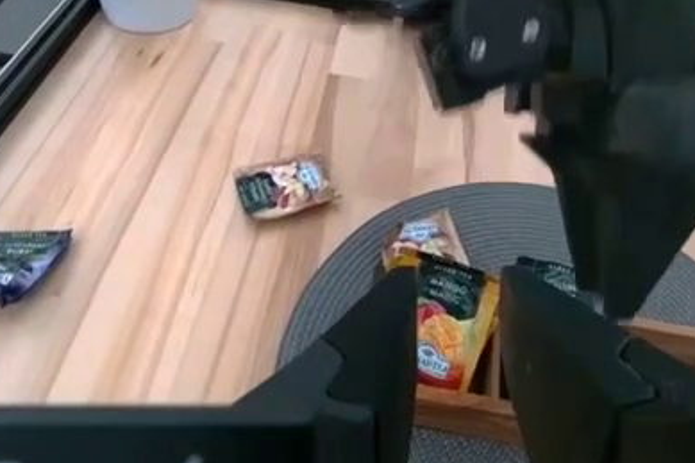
the dark blue tea sachet at <13, 258> offset from the jaw tips along pointing direction (millimetres) ... 259
the dark blue tea sachet at <13, 258> lateral side vs the fingertips ... left
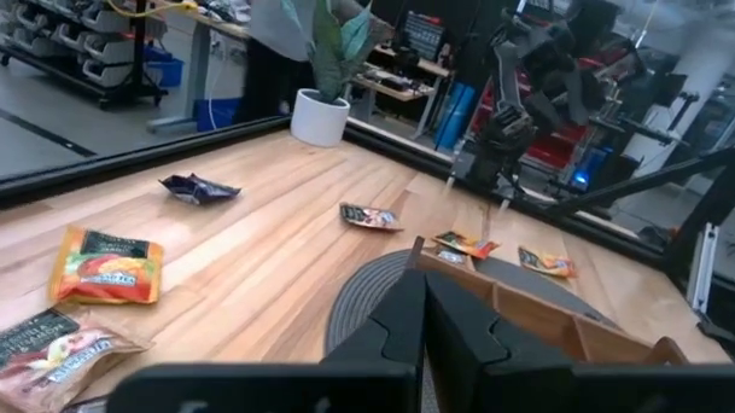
the orange tea sachet at <109, 266> offset from the jaw tips along pointing direction (millimetres) ... 160
the orange tea sachet at <109, 266> lateral side vs the fingertips ... left
